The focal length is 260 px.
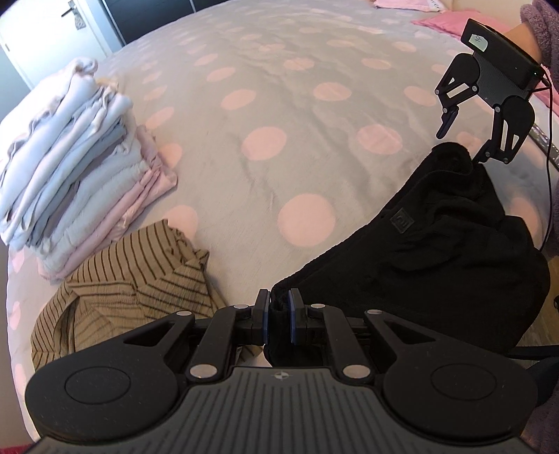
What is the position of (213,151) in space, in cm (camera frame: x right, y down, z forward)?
(-10.3, -12.2, 37.2)

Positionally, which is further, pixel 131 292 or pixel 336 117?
pixel 336 117

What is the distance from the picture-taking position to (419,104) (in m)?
0.369

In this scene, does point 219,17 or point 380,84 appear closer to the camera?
point 380,84

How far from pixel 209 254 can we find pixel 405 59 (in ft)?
1.898

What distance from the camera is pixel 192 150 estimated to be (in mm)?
381

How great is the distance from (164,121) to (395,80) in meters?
0.459

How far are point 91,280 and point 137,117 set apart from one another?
1.342 ft

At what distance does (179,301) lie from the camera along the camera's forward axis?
0.756 ft

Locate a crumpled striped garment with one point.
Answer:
(132, 275)

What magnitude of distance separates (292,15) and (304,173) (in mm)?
760

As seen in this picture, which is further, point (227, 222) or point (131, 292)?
point (227, 222)

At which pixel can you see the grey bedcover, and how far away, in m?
(279, 87), 0.431 m

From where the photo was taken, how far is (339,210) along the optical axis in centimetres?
29.6

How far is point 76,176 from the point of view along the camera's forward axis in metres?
0.251

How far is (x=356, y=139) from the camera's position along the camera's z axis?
34.3 centimetres

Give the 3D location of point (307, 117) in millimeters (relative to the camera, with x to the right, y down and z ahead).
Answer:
(40, -177, 377)

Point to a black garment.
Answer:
(436,251)

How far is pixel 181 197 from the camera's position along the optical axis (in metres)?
0.339

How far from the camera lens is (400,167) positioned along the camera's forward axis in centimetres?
31.2
